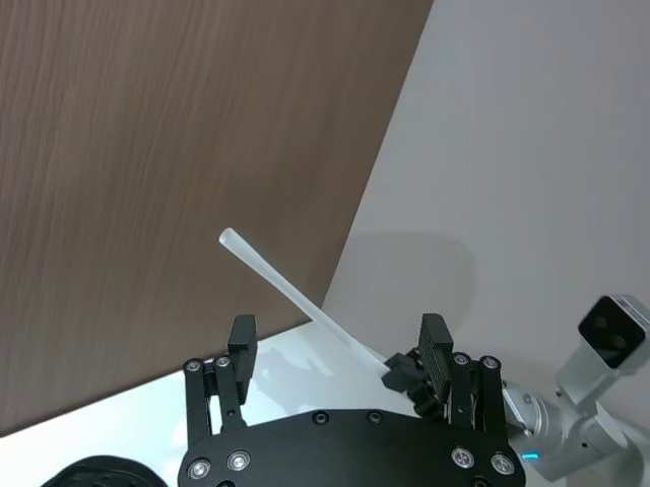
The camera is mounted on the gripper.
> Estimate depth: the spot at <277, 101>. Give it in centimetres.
About 47.4 cm.
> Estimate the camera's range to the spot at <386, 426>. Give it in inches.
About 4.5 in.
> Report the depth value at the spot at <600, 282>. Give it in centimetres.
About 57.2 cm.
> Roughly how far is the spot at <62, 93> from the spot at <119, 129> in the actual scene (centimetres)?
About 5.1 cm.
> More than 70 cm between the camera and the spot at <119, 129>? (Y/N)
N.
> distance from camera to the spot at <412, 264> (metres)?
About 0.727 m.
